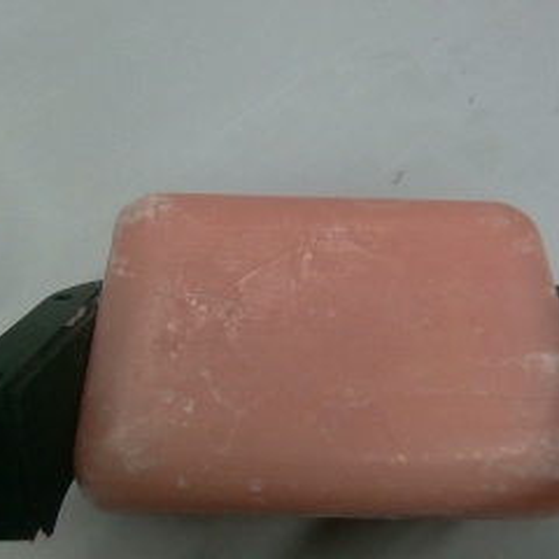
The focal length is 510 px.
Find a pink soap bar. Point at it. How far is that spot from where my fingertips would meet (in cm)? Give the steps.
Where the fingertips would meet: at (313, 313), depth ≈ 11.4 cm
Pink soap bar: at (334, 373), depth ≈ 7.1 cm
Ahead = object depth - fingertip depth = 7.1 - 11.4 = -4.3 cm
Right of the fingertips ≈ -0.1 cm
Down from the fingertips ≈ 0.6 cm
Distance = sqrt(ahead^2 + right^2 + down^2) = sqrt((-4.3)^2 + (-0.1)^2 + 0.6^2) = 4.3 cm
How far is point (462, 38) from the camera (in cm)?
15.6
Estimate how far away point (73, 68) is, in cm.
15.2
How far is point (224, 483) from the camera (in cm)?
6.5
